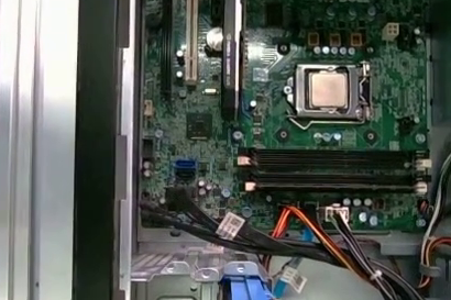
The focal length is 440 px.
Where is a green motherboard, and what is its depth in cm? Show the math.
Location: (303, 93)
Opposite edges: (142, 85), (426, 93)
Apparent size = √((426 - 142)² + (93 - 85)²) = 284 px
True size ≈ 24.4 cm
Depth = focal length · true size / apparent size = 440 · 24.4 / 284 = 37.8 cm
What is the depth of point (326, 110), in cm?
36.6
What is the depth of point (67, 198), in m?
0.381
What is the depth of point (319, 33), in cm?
37.2
